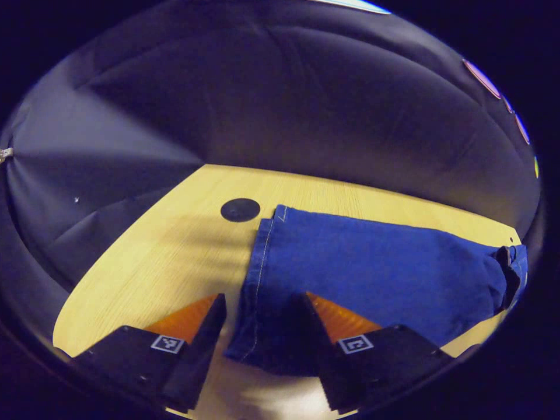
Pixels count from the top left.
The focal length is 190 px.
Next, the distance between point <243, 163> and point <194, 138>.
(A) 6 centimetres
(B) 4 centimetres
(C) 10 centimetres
C
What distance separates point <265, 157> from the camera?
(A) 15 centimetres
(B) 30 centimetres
B
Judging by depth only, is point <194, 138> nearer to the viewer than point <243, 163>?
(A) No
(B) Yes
B
